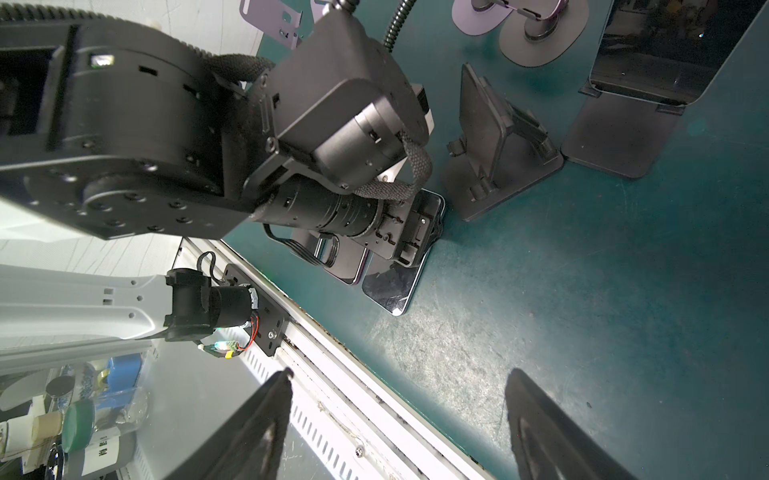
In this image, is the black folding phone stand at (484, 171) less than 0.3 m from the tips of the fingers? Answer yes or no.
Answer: Yes
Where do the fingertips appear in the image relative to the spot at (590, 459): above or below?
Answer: Above
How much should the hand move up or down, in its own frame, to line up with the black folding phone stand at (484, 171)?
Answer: Up: 0.025 m
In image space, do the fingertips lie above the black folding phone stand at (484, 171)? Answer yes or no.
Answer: No
